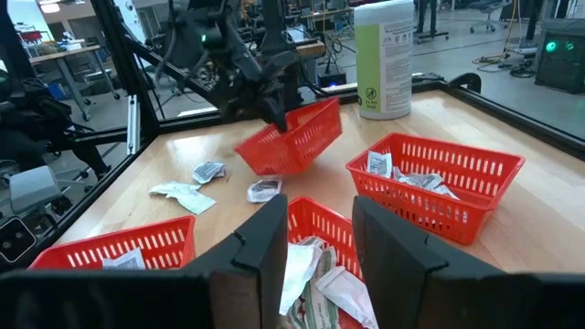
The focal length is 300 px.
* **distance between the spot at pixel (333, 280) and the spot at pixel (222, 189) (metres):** 0.252
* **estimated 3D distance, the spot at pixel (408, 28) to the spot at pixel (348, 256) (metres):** 0.448
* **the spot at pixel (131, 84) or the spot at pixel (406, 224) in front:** spot at pixel (406, 224)
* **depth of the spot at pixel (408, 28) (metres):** 0.533
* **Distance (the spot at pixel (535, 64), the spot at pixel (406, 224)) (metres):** 3.097
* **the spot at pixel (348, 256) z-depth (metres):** 0.275
